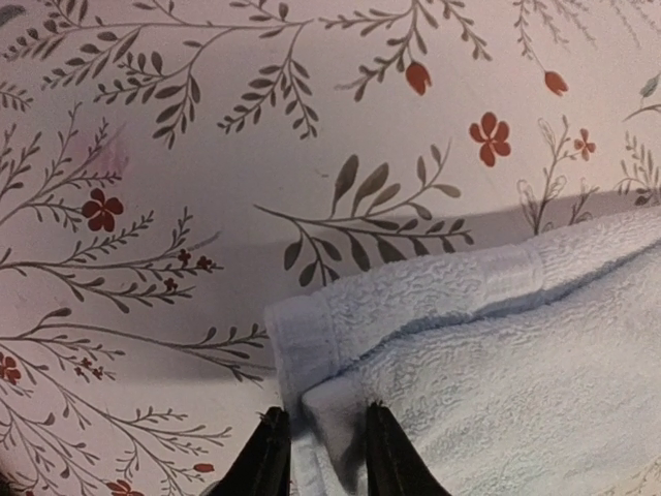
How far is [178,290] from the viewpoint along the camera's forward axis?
0.10m

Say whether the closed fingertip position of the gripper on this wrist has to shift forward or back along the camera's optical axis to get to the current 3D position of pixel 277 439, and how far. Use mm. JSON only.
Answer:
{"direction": "back", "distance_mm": 18}

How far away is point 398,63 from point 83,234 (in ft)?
0.37

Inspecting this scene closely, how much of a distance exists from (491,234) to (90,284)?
0.14 meters

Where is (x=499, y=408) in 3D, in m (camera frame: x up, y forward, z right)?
(-0.059, 0.105, 0.061)

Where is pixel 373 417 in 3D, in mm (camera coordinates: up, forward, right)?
(-46, 85, 12)

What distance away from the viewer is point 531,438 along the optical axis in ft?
0.37

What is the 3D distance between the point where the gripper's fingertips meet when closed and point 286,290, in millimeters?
41

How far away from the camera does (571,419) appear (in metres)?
0.11

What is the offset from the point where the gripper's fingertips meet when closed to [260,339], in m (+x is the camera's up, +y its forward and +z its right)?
(0.021, 0.013, -0.021)

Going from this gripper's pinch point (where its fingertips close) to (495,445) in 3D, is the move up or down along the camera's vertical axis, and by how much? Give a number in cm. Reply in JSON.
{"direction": "down", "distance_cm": 2.6}

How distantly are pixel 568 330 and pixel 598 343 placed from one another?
2.2 centimetres

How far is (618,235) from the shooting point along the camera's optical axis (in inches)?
3.94

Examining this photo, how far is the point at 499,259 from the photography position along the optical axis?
0.10 meters

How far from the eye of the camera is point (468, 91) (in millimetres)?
100

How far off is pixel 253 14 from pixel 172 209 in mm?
64

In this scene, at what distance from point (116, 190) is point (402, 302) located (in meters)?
0.09

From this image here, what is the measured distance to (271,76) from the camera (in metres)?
0.09

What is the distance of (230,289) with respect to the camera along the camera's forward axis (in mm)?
104

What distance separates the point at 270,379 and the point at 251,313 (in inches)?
0.95

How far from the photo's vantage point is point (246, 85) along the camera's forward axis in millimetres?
94

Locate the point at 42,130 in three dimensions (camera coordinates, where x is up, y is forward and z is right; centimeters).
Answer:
(3.8, 8.9, -9.7)
